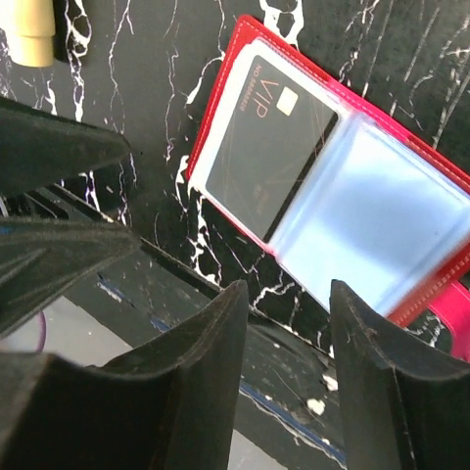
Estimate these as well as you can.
- viewer distance to the dark VIP card: 19 cm
- the card holder near x=327, y=183 measured length: 16 cm
